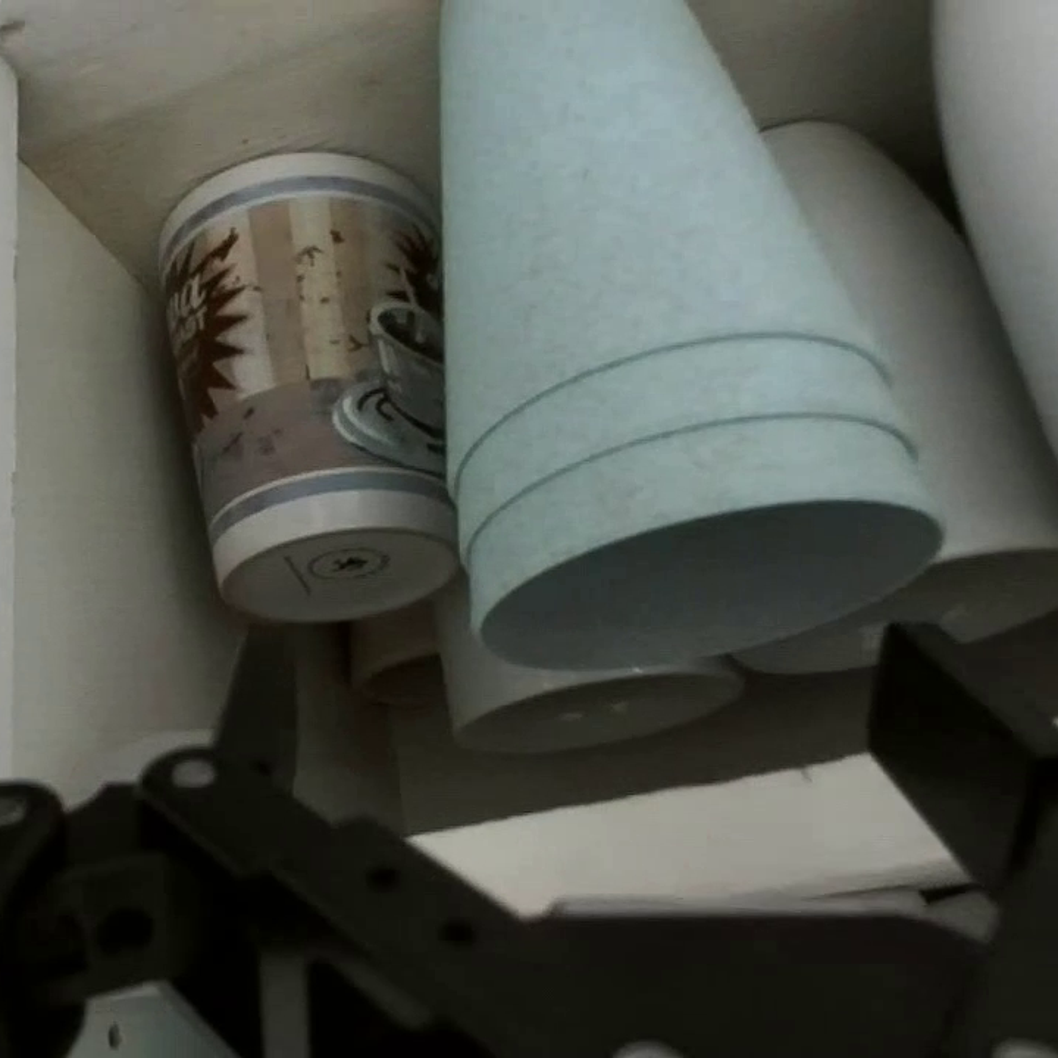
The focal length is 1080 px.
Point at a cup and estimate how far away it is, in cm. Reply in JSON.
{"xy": [301, 284], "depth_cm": 29.3}
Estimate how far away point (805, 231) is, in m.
0.208
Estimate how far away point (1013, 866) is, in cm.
12.7
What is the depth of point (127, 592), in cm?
28.3
